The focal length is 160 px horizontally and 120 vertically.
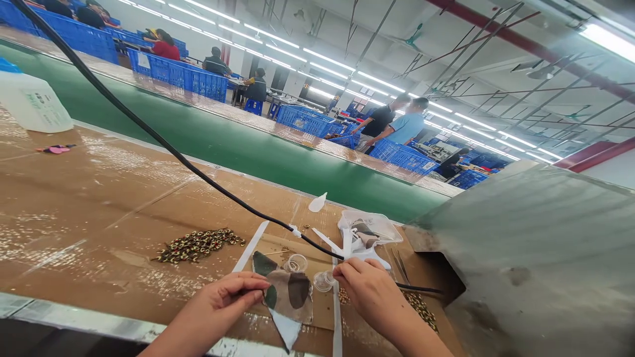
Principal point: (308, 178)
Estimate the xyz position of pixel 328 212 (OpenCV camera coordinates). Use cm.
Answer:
(6.3, 14.4, 49.8)

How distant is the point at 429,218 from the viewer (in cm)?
50.1

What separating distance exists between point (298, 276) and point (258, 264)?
77 mm

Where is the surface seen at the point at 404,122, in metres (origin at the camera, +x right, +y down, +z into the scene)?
(1.076, -0.839, 1.776)

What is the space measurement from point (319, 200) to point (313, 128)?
1.106m

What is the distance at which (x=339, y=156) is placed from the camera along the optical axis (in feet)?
3.615

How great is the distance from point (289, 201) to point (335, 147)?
879 millimetres

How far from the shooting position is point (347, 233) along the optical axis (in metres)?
0.371

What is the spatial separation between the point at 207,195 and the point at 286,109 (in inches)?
47.58

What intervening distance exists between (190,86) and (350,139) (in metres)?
1.853

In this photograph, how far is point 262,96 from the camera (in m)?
3.096

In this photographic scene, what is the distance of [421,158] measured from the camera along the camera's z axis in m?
1.490

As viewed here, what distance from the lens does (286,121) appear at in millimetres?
1336

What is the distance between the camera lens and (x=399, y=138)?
1858mm

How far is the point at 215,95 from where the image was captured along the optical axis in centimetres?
156.3

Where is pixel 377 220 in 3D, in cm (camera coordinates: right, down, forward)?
(22.1, 18.0, 50.9)

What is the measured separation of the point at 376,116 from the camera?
7.711 ft

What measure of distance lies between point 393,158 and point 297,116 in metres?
1.004
